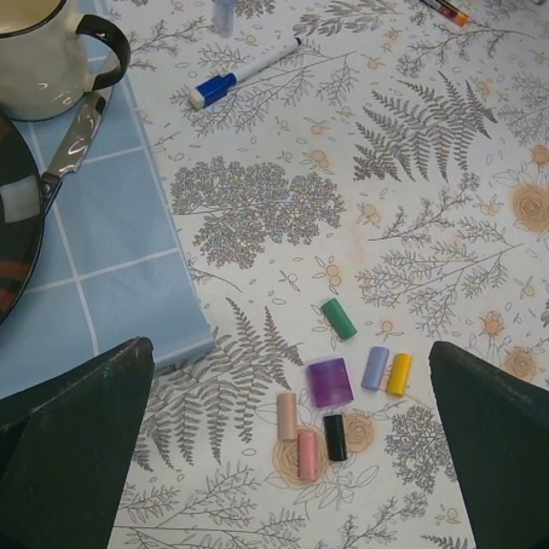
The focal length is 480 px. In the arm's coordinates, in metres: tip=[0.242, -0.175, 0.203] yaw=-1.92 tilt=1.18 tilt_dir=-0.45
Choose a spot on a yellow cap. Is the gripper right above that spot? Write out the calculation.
Yellow cap: at (403, 362)
Going straight down, the gripper lands at: (229, 397)
Offset right in the image ≈ 0.123 m
Offset up in the image ≈ 0.028 m
Image right, in the arm's axes = (cos(yaw), sin(yaw)) = (cos(-1.92), sin(-1.92)) = (-0.342, -0.940)
Image up, in the arm's axes = (-sin(yaw), cos(yaw)) = (0.940, -0.342)
Move = offset right × image right + offset up × image up = 0.123 × (-0.342, -0.940) + 0.028 × (0.940, -0.342) = (-0.016, -0.125) m
New position = tip + move = (0.242, -0.175) + (-0.016, -0.125) = (0.226, -0.300) m
Length of the move = √((-0.016)² + (-0.125)²) = 0.126 m
Lined up (within 0.02 m)? 0.126 ≥ 0.02, so no
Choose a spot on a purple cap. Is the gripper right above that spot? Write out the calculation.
Purple cap: at (330, 383)
Going straight down, the gripper lands at: (229, 397)
Offset right in the image ≈ 0.066 m
Offset up in the image ≈ 0.010 m
Image right, in the arm's axes = (cos(yaw), sin(yaw)) = (cos(-1.92), sin(-1.92)) = (-0.342, -0.940)
Image up, in the arm's axes = (-sin(yaw), cos(yaw)) = (0.940, -0.342)
Move = offset right × image right + offset up × image up = 0.066 × (-0.342, -0.940) + 0.010 × (0.940, -0.342) = (-0.013, -0.065) m
New position = tip + move = (0.242, -0.175) + (-0.013, -0.065) = (0.229, -0.240) m
Length of the move = √((-0.013)² + (-0.065)²) = 0.066 m
Lined up (within 0.02 m)? 0.066 ≥ 0.02, so no
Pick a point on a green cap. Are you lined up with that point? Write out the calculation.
Green cap: at (333, 311)
Going straight down, the gripper lands at: (229, 397)
Offset right in the image ≈ 0.070 m
Offset up in the image ≈ 0.063 m
Image right, in the arm's axes = (cos(yaw), sin(yaw)) = (cos(-1.92), sin(-1.92)) = (-0.342, -0.940)
Image up, in the arm's axes = (-sin(yaw), cos(yaw)) = (0.940, -0.342)
Move = offset right × image right + offset up × image up = 0.070 × (-0.342, -0.940) + 0.063 × (0.940, -0.342) = (0.035, -0.087) m
New position = tip + move = (0.242, -0.175) + (0.035, -0.087) = (0.277, -0.262) m
Length of the move = √(0.035² + (-0.087)²) = 0.094 m
Lined up (within 0.02 m)? 0.094 ≥ 0.02, so no
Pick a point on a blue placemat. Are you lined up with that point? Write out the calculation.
Blue placemat: at (113, 283)
Going straight down, the gripper lands at: (229, 397)
Offset right in the image ≈ -0.083 m
Offset up in the image ≈ 0.073 m
Image right, in the arm's axes = (cos(yaw), sin(yaw)) = (cos(-1.92), sin(-1.92)) = (-0.342, -0.940)
Image up, in the arm's axes = (-sin(yaw), cos(yaw)) = (0.940, -0.342)
Move = offset right × image right + offset up × image up = -0.083 × (-0.342, -0.940) + 0.073 × (0.940, -0.342) = (0.097, 0.053) m
New position = tip + move = (0.242, -0.175) + (0.097, 0.053) = (0.339, -0.122) m
Length of the move = √(0.097² + 0.053²) = 0.111 m
Lined up (within 0.02 m)? 0.111 ≥ 0.02, so no
